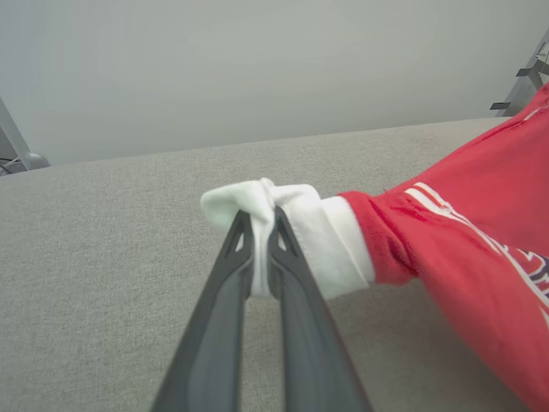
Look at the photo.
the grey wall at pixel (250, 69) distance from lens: 21 inches
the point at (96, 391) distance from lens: 7 inches
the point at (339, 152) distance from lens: 15 inches
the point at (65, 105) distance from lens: 19 inches
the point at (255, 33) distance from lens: 19 inches
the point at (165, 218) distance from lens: 11 inches
